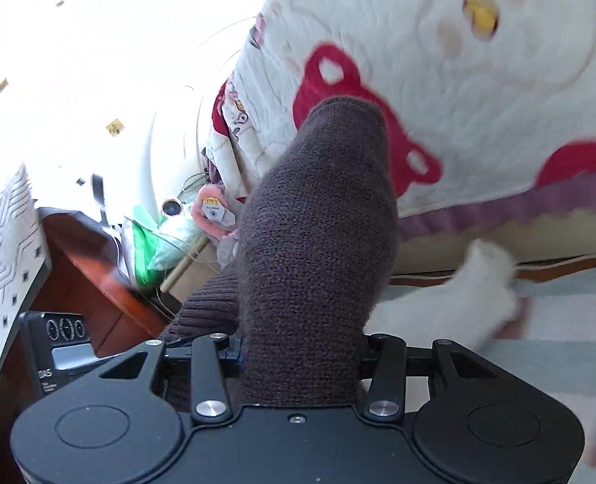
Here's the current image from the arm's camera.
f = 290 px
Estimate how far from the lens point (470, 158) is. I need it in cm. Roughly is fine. I'd estimate 29 centimeters.
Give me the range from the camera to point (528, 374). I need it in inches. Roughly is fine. It's 8 inches away.
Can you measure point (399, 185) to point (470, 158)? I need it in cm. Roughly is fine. I'd say 12 centimeters.
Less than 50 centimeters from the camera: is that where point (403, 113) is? Yes.
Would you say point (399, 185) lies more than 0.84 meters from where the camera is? No.
